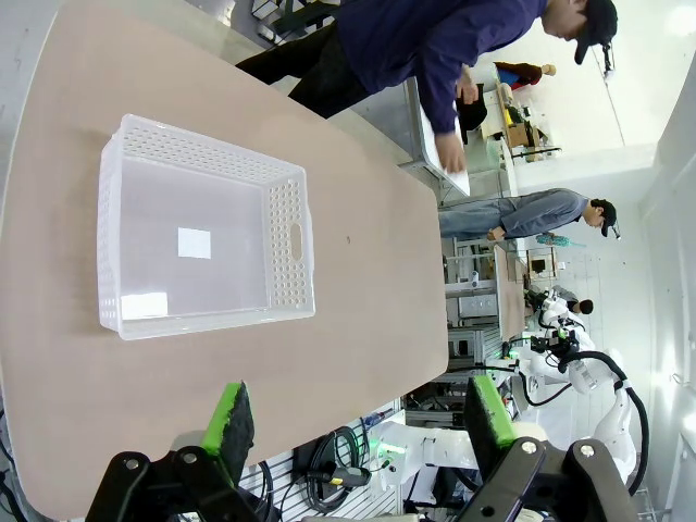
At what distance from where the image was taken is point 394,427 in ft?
3.541

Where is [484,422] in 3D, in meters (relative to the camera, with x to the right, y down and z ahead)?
(0.043, 0.049, 0.113)

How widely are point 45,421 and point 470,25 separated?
103.7 centimetres

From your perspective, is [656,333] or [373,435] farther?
[656,333]

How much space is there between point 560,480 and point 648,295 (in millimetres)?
4032

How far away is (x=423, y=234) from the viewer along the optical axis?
3.583ft

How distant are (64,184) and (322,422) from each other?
1.728 feet

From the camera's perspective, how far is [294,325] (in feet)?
1.980

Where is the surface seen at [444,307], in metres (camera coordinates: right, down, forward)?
(0.295, 0.123, 1.175)

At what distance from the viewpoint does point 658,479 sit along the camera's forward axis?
2503 millimetres

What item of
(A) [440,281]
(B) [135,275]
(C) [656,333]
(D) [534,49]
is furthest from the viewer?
(D) [534,49]

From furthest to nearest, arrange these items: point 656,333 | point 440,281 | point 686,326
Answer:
point 656,333
point 686,326
point 440,281

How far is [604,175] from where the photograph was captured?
3236 mm

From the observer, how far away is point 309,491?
782mm

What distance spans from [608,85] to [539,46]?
871 millimetres

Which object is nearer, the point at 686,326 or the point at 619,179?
the point at 686,326

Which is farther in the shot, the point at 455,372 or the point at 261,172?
the point at 455,372

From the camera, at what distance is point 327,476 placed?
31.35 inches

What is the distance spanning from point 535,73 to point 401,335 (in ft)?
12.364

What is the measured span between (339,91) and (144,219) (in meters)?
0.906

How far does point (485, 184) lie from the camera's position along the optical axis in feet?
12.022

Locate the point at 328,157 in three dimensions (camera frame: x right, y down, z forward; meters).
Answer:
(-0.035, -0.208, 0.730)

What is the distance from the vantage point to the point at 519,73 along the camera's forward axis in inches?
138.08
